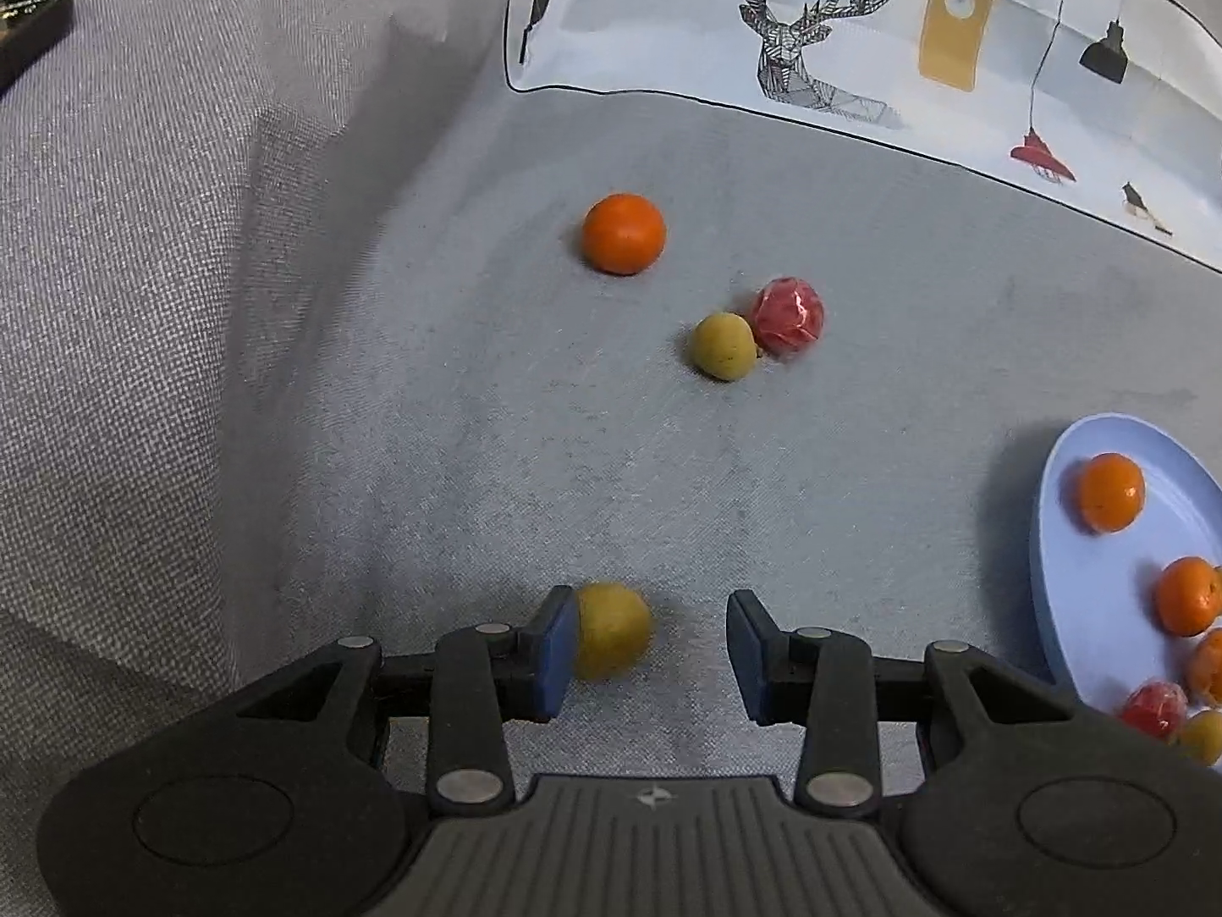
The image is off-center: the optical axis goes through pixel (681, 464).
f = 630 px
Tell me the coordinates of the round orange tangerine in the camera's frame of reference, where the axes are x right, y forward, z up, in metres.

(-0.016, 0.264, 0.095)

